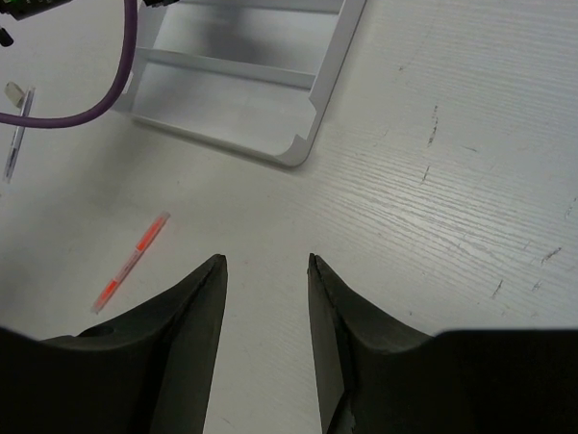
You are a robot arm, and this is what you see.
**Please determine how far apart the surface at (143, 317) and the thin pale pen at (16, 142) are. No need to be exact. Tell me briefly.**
roughly 25 in

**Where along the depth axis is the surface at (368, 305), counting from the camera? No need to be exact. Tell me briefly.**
About 4 in.

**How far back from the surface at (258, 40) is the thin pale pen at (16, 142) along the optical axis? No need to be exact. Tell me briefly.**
Something like 7 in.

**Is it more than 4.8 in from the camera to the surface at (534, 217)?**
Yep.

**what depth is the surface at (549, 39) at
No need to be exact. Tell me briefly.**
11 in or so.

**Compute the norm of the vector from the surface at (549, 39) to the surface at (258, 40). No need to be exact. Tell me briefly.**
That's roughly 10 in.

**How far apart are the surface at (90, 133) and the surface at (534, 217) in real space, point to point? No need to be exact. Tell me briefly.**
About 20 in.

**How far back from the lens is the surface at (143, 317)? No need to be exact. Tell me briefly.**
Maybe 3 in.

